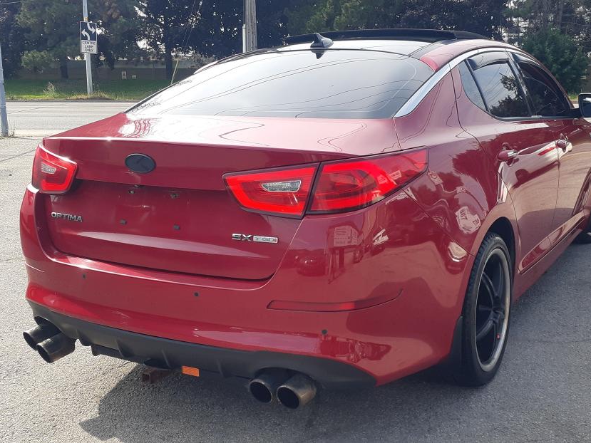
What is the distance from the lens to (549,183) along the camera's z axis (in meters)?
4.14

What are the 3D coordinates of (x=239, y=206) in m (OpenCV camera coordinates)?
(-0.19, -0.05, 2.59)

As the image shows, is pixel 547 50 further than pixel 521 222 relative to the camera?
Yes

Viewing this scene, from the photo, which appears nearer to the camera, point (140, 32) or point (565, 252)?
point (565, 252)

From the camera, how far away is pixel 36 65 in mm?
44978

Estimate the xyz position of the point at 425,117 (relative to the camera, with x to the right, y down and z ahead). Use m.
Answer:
(0.53, -0.43, 3.00)

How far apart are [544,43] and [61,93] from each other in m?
22.7

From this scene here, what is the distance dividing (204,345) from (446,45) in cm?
197

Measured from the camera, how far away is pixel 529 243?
3890 mm

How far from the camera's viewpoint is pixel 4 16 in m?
53.5

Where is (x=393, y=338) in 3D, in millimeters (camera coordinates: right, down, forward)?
(355, 425, 2669)

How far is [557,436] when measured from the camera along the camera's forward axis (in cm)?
288

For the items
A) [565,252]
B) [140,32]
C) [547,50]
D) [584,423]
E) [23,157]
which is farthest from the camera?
[140,32]

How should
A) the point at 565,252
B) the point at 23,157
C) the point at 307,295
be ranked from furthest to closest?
the point at 23,157, the point at 565,252, the point at 307,295

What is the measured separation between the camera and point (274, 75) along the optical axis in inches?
138

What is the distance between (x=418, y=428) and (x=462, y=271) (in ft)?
2.18

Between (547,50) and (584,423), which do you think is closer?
(584,423)

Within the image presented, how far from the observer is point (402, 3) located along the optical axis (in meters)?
42.0

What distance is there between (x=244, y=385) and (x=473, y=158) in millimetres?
1351

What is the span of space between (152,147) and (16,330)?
1974 millimetres

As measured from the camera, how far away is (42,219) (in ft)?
10.2

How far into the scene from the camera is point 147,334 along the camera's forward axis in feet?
9.03

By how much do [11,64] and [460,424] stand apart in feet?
179
